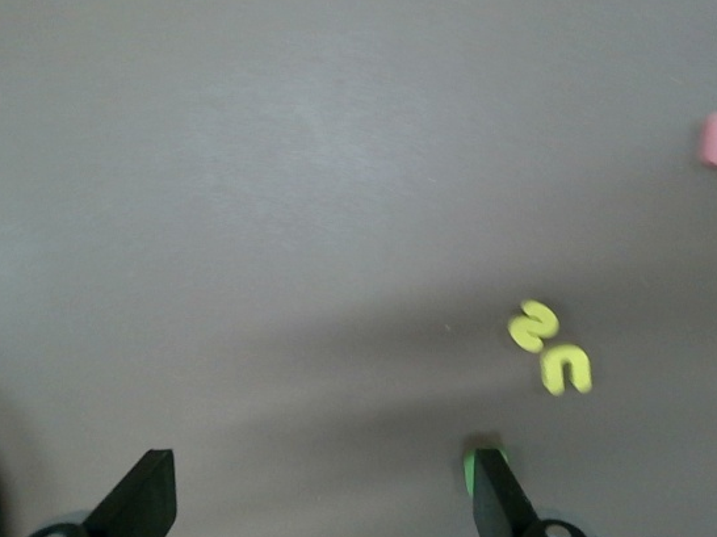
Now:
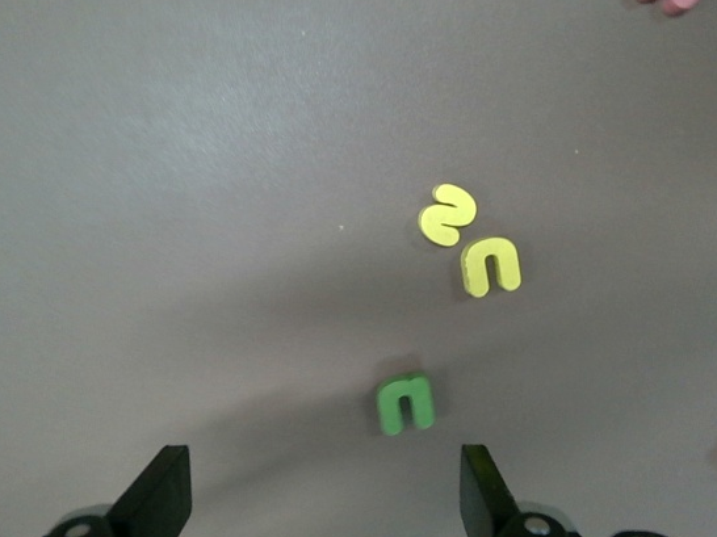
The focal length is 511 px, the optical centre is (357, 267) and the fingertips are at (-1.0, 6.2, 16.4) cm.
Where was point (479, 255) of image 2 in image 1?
[557, 360]
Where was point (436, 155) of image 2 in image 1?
[528, 277]
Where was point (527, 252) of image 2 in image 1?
[598, 364]
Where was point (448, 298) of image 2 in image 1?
[528, 392]
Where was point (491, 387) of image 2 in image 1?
[560, 468]
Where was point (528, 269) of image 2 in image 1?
[598, 378]
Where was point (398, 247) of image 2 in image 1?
[491, 346]
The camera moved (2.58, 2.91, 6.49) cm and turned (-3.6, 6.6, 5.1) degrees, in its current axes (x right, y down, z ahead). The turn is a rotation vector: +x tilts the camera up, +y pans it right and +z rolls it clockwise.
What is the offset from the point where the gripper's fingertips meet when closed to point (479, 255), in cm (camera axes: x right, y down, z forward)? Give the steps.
In image 1: (557, 360)
Lens distortion: small
Without the rotation = (557, 360) rotated by (3.6, -6.6, -5.1) degrees = (496, 310)
Shift in y = 310 - 255 = 55 px
Pixels from centre = 310 - 267 = 43 px
Depth = (focal length · move down - pixels from centre · move ahead) / shift = (511 · 2.91 - 43 · 6.49) / 55 = (1487.01 - 279.07) / 55 = 1207.94 / 55 = 22.0 cm
Right of the camera = (x - centre x) · depth / focal length = (479 - 357) · 22.0 / 511 = 5.3 cm
Down from the camera = (y - centre y) · depth / focal length = (255 - 267) · 22.0 / 511 = -0.5 cm
From the fingertips = (right, down, depth) - fingertips = (5.3, -0.5, 22.0) - (-1.0, 6.2, 16.4) = (6.3, -6.7, 5.6) cm
Between the fingers? no
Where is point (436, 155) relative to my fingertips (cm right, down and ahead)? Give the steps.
In image 1: (528, 277)
Lens distortion: small
Without the rotation = (528, 277) rotated by (3.6, -6.6, -5.1) degrees = (464, 233)
Shift in y = 233 - 155 = 78 px
Pixels from centre = 233 - 267 = -34 px
Depth = (focal length · move down - pixels from centre · move ahead) / shift = (511 · 2.91 - (-34) · 6.49) / 78 = (1487.01 - (-220.66)) / 78 = 1707.67 / 78 = 21.9 cm
Right of the camera = (x - centre x) · depth / focal length = (436 - 357) · 21.9 / 511 = 3.4 cm
Down from the camera = (y - centre y) · depth / focal length = (155 - 267) · 21.9 / 511 = -4.8 cm
From the fingertips = (right, down, depth) - fingertips = (3.4, -4.8, 21.9) - (-1.0, 6.2, 16.4) = (4.4, -11.0, 5.5) cm
Between the fingers? no
